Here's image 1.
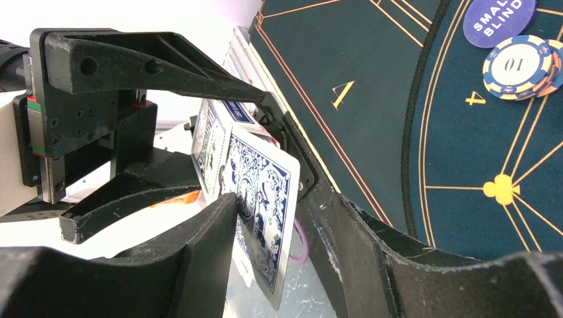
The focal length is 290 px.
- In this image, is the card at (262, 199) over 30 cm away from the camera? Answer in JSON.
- {"result": false}
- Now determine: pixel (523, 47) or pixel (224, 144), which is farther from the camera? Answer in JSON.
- {"result": "pixel (523, 47)"}
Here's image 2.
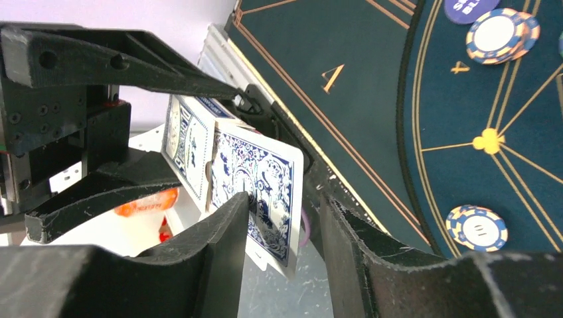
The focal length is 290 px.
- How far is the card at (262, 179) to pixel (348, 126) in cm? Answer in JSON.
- {"result_cm": 26.9}
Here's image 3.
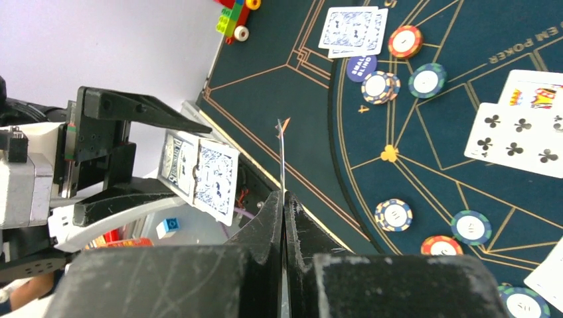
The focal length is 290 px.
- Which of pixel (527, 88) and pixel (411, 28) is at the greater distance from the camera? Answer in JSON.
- {"result": "pixel (411, 28)"}
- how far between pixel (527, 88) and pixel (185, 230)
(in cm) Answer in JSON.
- {"result_cm": 71.0}
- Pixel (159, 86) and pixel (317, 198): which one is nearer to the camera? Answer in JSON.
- {"result": "pixel (317, 198)"}
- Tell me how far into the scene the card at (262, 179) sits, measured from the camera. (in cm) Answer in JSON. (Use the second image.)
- {"result_cm": 14.0}
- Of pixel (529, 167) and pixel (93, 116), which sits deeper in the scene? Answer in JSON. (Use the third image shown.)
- {"result": "pixel (529, 167)"}
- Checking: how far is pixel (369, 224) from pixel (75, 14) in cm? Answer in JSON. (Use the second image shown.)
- {"result_cm": 59.2}
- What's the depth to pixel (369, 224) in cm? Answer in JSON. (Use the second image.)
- {"result_cm": 9.8}
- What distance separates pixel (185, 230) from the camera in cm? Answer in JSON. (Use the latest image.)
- {"result_cm": 72.7}
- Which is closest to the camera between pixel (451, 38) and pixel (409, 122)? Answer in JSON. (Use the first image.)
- {"result": "pixel (451, 38)"}
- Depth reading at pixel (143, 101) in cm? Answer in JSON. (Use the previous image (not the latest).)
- {"result_cm": 61.5}
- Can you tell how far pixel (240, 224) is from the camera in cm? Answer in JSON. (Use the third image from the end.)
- {"result_cm": 14.7}
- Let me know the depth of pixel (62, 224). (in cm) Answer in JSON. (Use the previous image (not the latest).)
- {"result_cm": 16.8}
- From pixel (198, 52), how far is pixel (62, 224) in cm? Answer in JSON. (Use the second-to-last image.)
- {"result_cm": 56.0}
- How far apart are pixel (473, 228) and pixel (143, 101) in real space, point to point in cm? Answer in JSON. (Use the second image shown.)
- {"result_cm": 62.6}
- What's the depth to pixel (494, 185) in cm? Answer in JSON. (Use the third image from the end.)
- {"result_cm": 23.1}
